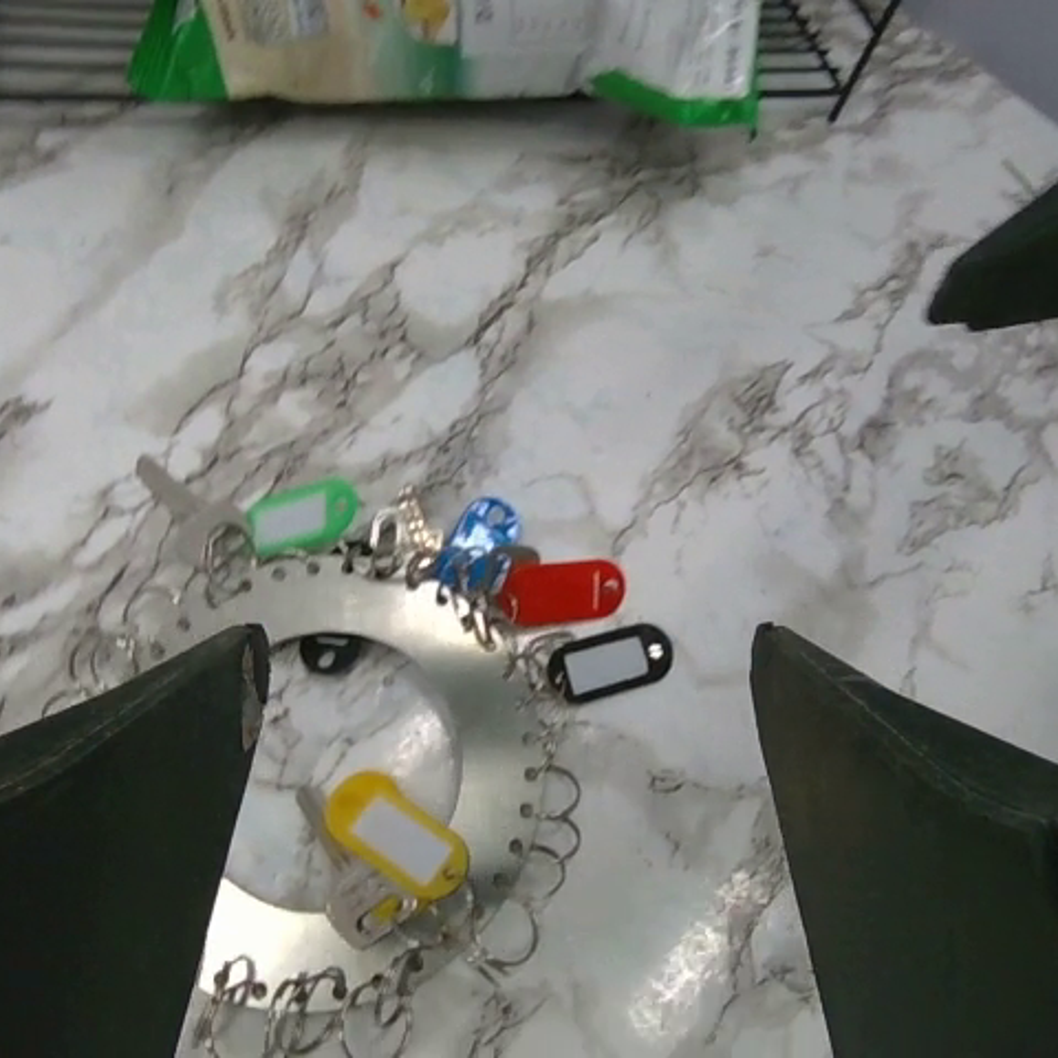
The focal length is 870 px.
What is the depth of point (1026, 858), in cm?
6.6
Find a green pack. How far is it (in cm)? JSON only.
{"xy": [673, 60], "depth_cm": 36.5}
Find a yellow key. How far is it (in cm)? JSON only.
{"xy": [378, 825], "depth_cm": 26.6}
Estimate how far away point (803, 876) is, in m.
0.123
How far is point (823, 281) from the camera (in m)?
0.424
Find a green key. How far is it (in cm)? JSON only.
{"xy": [300, 519], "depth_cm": 29.8}
